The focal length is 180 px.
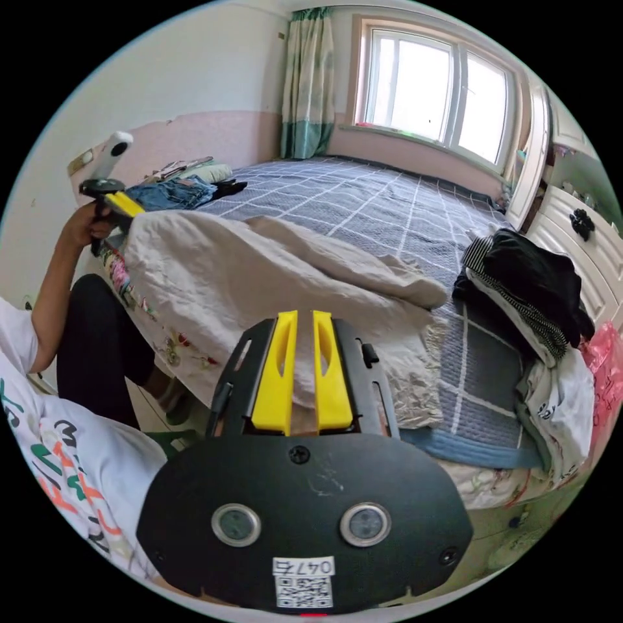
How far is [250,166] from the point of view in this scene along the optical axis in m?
1.229

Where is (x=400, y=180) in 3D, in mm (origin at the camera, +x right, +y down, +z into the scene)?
(665, -1051, 1086)

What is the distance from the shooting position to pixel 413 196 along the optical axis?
82.5 centimetres

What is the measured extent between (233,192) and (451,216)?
1.075 metres

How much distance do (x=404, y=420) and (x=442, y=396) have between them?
79 millimetres

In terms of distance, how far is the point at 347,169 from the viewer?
114.3 centimetres

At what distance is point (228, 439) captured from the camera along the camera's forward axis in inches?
1.83

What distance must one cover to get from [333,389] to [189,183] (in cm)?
95.7

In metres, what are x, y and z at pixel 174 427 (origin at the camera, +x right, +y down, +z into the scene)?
(-0.539, 0.429, 0.502)

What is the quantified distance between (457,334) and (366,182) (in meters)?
1.041

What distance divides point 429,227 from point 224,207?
0.767 m

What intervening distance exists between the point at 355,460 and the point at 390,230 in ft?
1.995

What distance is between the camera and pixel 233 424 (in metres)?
0.056

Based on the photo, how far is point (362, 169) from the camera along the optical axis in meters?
1.188

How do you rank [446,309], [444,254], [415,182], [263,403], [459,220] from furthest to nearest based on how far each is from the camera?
[415,182] → [459,220] → [444,254] → [446,309] → [263,403]

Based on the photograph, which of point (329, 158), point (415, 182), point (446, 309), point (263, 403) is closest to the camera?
point (263, 403)

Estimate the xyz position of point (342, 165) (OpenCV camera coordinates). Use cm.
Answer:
(24.8, -129.1, 124.4)

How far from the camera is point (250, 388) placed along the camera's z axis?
0.227ft

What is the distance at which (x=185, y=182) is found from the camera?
55.9cm

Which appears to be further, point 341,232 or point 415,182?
point 415,182

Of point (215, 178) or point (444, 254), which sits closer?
point (444, 254)

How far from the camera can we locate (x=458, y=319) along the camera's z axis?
300 mm

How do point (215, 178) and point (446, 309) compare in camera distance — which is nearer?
point (446, 309)
